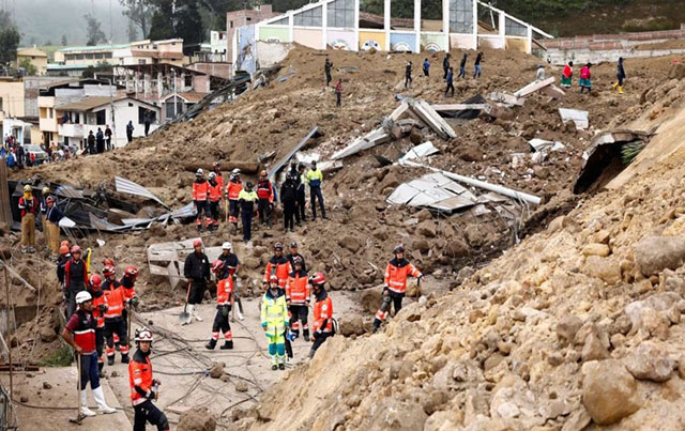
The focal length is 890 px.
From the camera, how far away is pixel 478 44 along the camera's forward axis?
1791 inches

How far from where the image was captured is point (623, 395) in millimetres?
5113

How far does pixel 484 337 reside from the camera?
6.82 m

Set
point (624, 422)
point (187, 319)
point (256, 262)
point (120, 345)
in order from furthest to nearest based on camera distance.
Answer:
point (256, 262)
point (187, 319)
point (120, 345)
point (624, 422)

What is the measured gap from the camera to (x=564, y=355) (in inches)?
234

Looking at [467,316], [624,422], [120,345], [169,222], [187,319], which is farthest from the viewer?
[169,222]

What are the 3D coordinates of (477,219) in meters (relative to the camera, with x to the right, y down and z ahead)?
(3.10, 0.10, 20.31)

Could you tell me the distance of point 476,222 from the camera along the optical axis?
2016 cm

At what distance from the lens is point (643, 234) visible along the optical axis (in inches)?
290

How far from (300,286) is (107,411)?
12.1ft

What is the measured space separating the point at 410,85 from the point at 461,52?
10203 millimetres

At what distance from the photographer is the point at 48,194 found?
21.6 meters

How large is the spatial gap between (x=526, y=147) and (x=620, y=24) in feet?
127

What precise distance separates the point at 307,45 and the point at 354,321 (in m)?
31.6

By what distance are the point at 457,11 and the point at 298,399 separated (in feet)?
127

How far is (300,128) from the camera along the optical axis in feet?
92.5

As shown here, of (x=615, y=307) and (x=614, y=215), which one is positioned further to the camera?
(x=614, y=215)

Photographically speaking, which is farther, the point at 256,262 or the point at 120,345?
the point at 256,262

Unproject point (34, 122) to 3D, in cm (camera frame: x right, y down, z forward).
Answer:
(-2093, -633, 6028)

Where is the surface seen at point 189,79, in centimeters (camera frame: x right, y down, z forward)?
(-924, -824, 5372)

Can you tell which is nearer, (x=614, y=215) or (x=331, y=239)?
(x=614, y=215)

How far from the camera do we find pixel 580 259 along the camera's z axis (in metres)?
7.61

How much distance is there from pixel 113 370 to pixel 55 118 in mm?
45113
